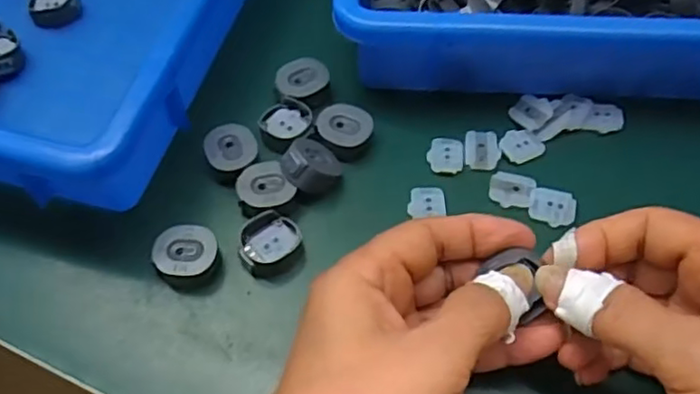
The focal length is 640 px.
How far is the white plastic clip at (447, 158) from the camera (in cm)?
32.3
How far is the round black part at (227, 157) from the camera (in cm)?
31.9
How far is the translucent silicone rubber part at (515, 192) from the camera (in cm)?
31.2
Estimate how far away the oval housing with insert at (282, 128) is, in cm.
33.2
